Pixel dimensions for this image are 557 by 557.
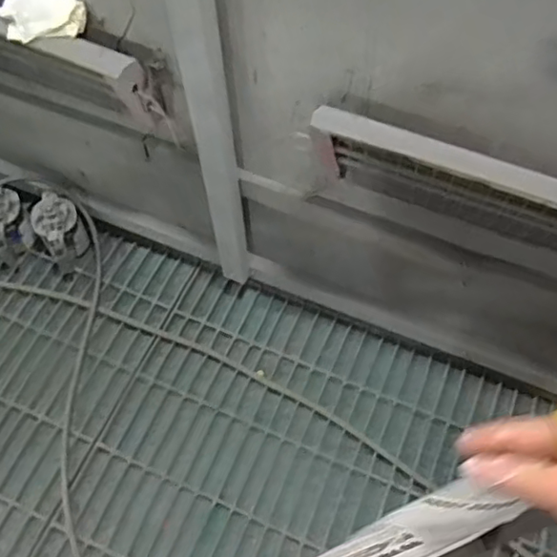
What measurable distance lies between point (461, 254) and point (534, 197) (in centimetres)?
34.9

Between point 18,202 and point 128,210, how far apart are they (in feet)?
0.965

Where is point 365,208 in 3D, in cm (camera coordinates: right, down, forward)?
(16.0, -12.9, 111.6)

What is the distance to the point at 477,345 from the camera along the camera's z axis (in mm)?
1338

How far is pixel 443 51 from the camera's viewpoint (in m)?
0.774

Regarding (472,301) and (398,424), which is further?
(398,424)

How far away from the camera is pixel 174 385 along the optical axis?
4.897 ft

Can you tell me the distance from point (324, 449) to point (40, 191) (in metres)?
0.981

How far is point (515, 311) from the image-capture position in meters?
1.208

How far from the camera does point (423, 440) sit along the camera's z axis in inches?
56.35

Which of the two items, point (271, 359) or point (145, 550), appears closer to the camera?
point (145, 550)

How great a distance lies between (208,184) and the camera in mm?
1163

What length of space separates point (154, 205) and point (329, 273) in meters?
0.448

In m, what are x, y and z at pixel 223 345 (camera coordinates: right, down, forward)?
(-0.136, 0.167, 1.529)

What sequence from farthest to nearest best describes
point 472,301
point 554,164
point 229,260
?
point 229,260 > point 472,301 > point 554,164

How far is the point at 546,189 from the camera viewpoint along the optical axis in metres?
0.808

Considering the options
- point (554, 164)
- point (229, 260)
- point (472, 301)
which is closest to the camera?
point (554, 164)

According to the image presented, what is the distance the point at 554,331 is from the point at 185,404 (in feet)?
2.741

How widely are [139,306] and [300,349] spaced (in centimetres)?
43.4

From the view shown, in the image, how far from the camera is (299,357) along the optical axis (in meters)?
1.511

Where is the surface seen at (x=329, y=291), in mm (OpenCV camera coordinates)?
(123, 31, 1470)

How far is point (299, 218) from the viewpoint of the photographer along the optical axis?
1262 mm

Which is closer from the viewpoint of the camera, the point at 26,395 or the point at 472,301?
the point at 472,301
